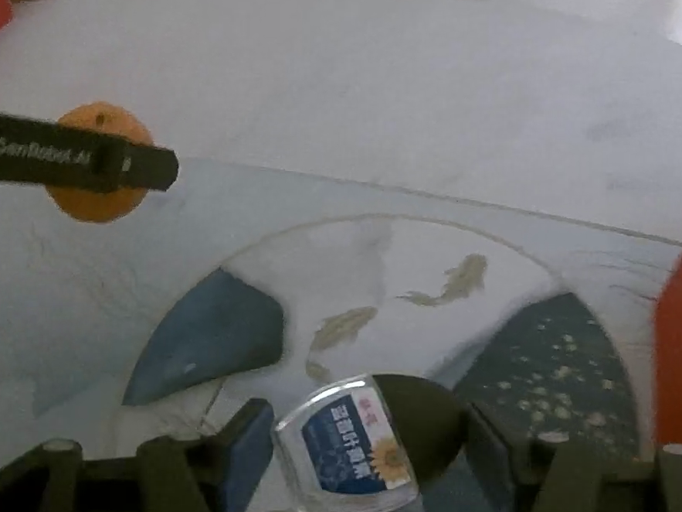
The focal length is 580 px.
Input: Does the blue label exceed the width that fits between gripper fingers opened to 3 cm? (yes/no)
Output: No
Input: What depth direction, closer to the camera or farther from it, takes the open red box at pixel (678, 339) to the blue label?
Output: Closer
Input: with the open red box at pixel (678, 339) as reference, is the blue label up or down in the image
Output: Down
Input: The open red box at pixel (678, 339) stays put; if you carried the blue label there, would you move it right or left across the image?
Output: Right
